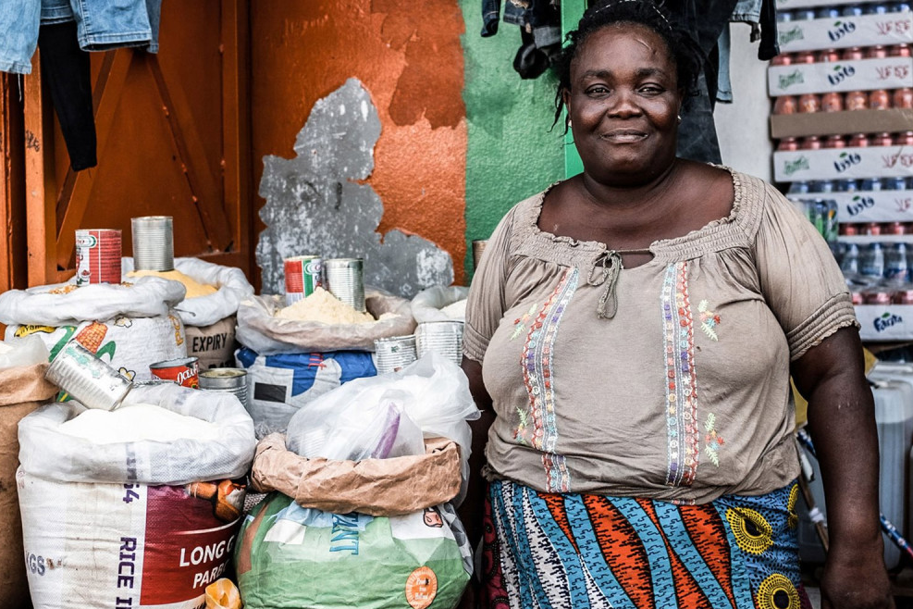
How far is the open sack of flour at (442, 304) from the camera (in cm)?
345.1
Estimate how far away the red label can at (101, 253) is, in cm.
284.8
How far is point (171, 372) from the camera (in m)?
2.760
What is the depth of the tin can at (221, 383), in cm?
281.8
